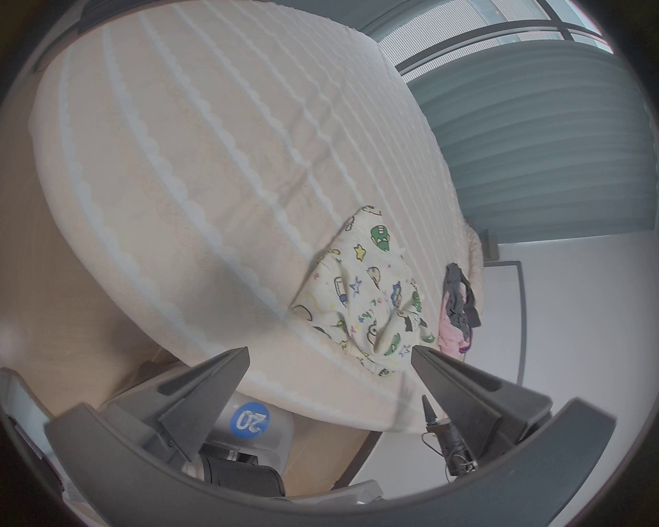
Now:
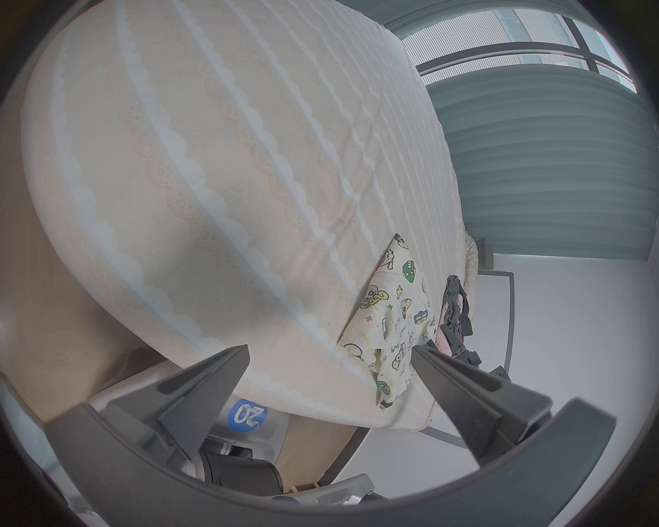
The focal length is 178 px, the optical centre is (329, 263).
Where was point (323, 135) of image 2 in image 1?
[270, 114]
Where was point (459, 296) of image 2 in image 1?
[461, 285]
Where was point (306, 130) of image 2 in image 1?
[252, 111]
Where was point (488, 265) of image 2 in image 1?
[493, 256]
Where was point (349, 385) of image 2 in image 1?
[317, 367]
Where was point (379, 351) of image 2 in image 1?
[343, 321]
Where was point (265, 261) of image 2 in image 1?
[202, 212]
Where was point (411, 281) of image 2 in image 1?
[384, 249]
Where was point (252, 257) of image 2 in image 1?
[190, 208]
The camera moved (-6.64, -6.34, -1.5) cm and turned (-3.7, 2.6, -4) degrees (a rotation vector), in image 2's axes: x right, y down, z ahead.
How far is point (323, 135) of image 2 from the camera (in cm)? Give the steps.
Match in image 1: (270, 114)
Lens distortion: too large to triangulate
Estimated depth ≈ 18.9 cm
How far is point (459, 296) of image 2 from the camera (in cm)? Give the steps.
Match in image 1: (461, 285)
Lens distortion: too large to triangulate
Estimated depth ≈ 68.7 cm
